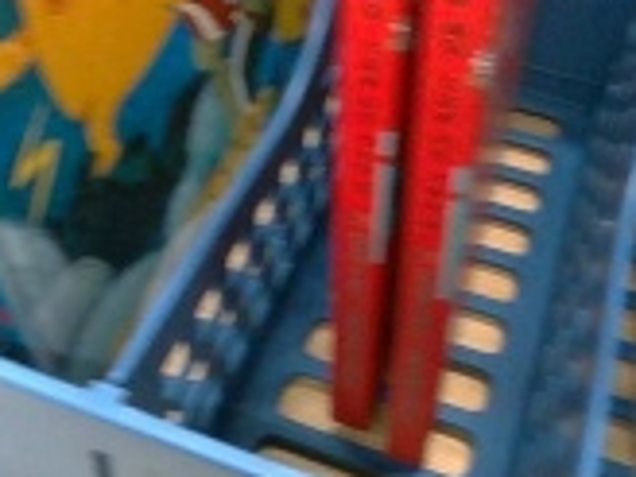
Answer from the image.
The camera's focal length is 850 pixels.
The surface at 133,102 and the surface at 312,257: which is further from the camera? The surface at 312,257, it's more distant.
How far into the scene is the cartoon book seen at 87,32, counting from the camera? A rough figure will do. 200 mm from the camera.
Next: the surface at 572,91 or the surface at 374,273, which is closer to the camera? Should be the surface at 374,273.
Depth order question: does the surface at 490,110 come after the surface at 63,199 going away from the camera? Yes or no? No.
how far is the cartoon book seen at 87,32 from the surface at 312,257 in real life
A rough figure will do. 108 mm
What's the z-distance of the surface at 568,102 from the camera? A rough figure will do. The camera is 357 mm from the surface at 568,102.
